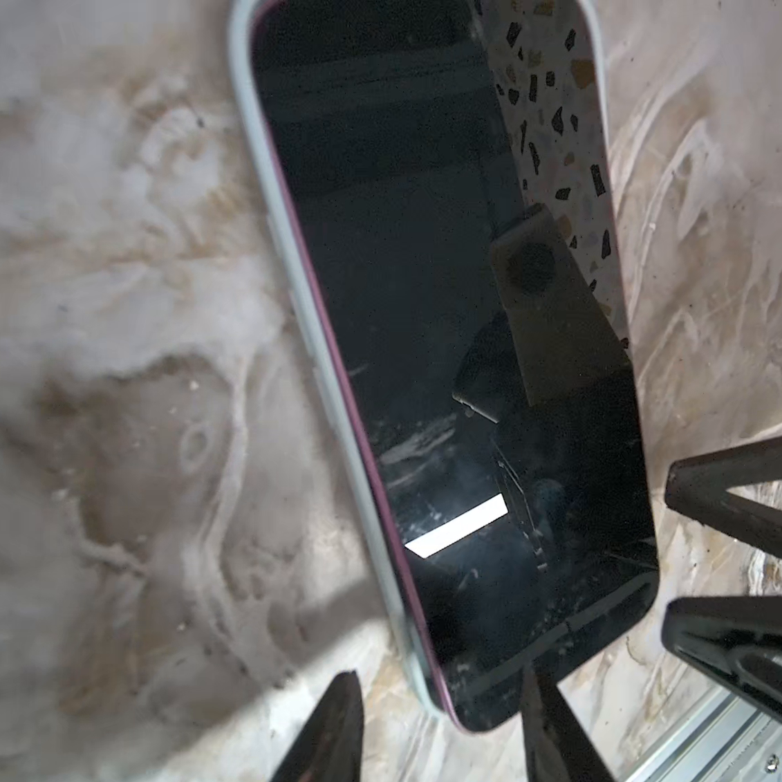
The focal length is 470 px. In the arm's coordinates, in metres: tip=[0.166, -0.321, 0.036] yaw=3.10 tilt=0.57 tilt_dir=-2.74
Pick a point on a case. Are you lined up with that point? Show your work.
Case: pixel (341, 425)
Where the gripper would land: (388, 633)
Offset right in the image ≈ -0.011 m
Offset up in the image ≈ 0.052 m
Image right, in the arm's axes = (cos(yaw), sin(yaw)) = (cos(3.10), sin(3.10)) = (-0.999, 0.042)
Image up, in the arm's axes = (-sin(yaw), cos(yaw)) = (-0.042, -0.999)
Move = offset right · image right + offset up · image up = -0.011 · (-0.999, 0.042) + 0.052 · (-0.042, -0.999) = (0.009, -0.052) m
Target = tip + move = (0.166, -0.321) + (0.009, -0.052) = (0.175, -0.373) m
Distance to move = √(0.009² + (-0.052)²) = 0.053 m
Lined up (within 0.02 m)? 0.053 ≥ 0.02, so no
